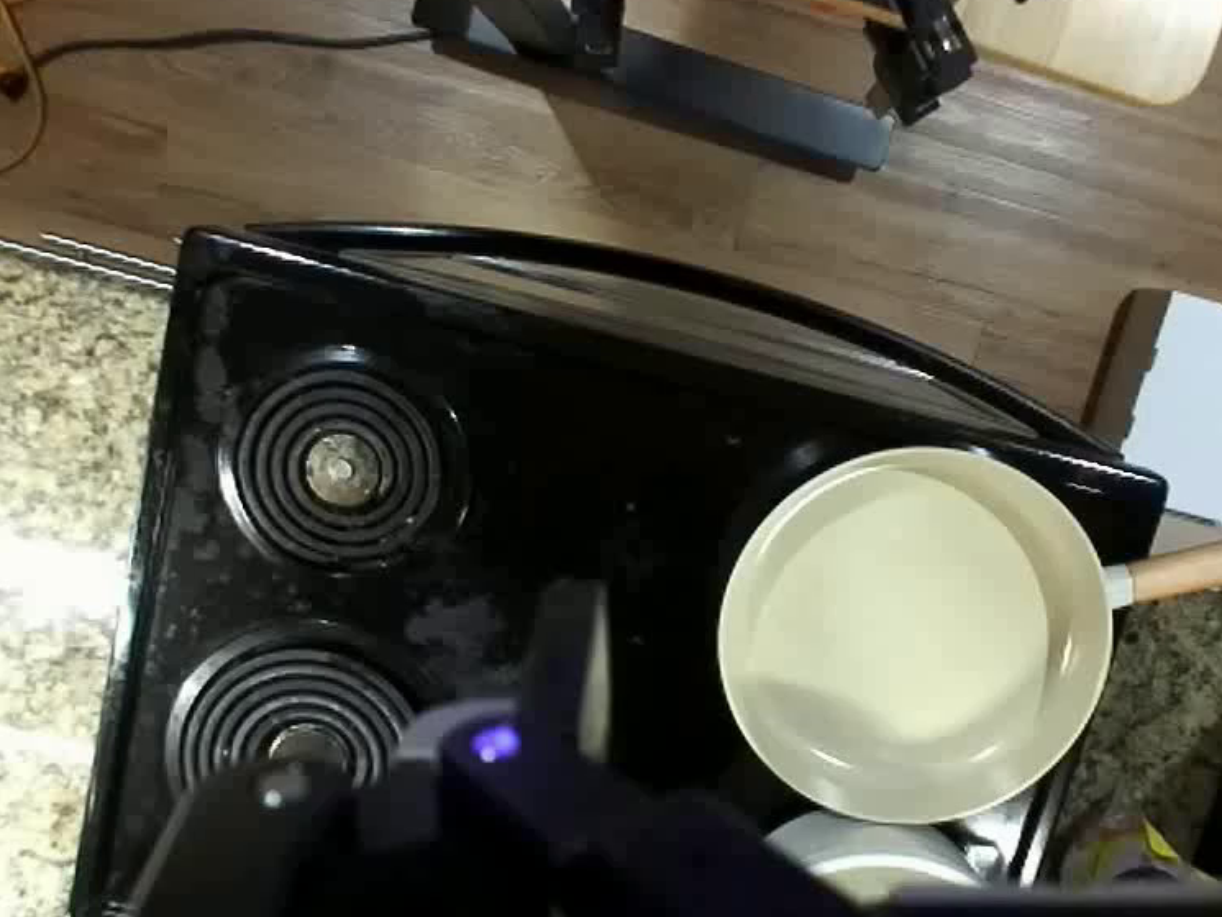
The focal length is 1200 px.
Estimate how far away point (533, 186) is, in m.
2.032
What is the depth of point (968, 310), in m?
2.087
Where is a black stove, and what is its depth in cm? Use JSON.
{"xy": [574, 414], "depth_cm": 79.0}
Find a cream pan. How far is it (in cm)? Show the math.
Pixel: (909, 629)
Edge pixels: (886, 452), (1090, 713)
Apparent size = √((1090 − 886)² + (713 − 452)²) = 331 px
True size ≈ 22.9 cm
Distance from the camera = focal length × true size / apparent size = 1200 × 22.9 / 331 = 83.0 cm
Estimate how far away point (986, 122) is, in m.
2.024
